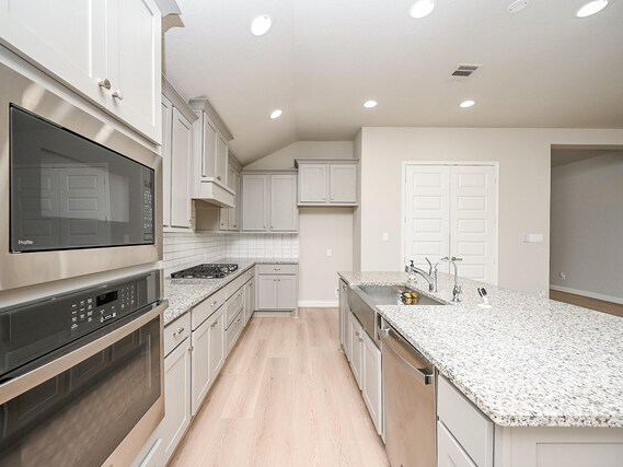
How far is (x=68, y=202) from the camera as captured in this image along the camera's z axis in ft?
2.09

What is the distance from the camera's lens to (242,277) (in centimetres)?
370

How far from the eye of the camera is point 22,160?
1.71 ft

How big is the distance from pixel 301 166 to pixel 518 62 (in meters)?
2.92

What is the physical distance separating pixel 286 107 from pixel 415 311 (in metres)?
3.06

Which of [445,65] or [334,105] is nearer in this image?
[445,65]

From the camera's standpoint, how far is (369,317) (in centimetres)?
202

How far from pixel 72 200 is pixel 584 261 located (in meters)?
8.45

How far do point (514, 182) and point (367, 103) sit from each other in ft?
8.73

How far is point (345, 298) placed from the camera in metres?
2.97

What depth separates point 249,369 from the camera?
2.88 m

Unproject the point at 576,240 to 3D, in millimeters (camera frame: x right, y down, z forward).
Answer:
(5579, 139, 6655)

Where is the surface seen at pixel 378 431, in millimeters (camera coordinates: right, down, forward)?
(394, 1188, 1833)

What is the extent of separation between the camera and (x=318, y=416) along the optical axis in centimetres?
217

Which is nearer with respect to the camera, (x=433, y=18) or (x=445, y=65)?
(x=433, y=18)

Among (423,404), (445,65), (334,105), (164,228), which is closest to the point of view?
(423,404)

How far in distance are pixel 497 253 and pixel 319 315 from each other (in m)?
2.87

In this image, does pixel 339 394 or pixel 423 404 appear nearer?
pixel 423 404

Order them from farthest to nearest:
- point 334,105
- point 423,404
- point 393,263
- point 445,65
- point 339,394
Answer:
1. point 393,263
2. point 334,105
3. point 445,65
4. point 339,394
5. point 423,404

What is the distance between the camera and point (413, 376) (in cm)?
121

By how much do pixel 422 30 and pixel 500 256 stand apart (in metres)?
3.57

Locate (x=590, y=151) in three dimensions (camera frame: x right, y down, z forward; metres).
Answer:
(5.35, -1.58, 6.06)

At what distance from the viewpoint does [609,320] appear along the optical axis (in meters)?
1.47
